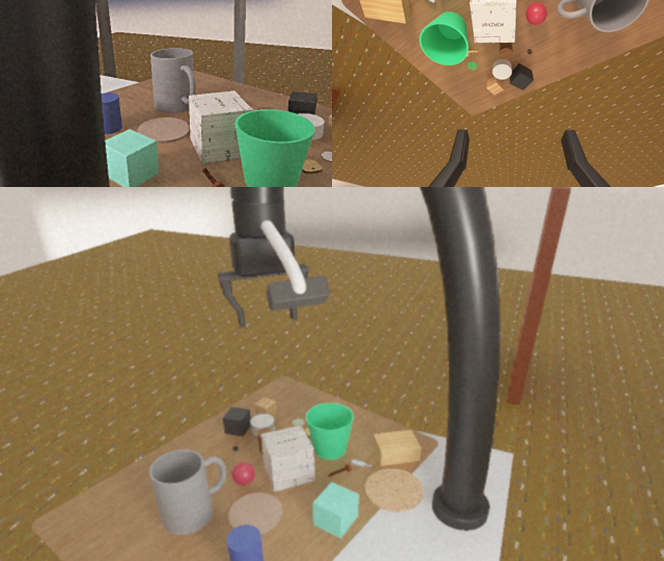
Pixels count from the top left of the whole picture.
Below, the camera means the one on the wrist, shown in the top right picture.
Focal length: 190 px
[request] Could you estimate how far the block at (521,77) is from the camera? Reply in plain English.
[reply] About 44.5 cm from the camera.
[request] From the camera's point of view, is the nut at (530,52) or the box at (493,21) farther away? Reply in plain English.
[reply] Probably the nut.
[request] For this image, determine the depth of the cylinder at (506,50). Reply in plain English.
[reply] Its depth is about 39.5 cm.
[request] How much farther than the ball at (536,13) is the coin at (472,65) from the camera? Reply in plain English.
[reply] The gap is 12.8 cm.
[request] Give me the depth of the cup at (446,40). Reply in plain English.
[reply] Around 41.2 cm.
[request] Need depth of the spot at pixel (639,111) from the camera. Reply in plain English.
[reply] About 201.6 cm from the camera.
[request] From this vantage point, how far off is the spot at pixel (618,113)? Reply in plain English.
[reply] It's roughly 203.2 cm from the lens.
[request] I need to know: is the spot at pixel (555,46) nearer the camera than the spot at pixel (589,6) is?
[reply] No
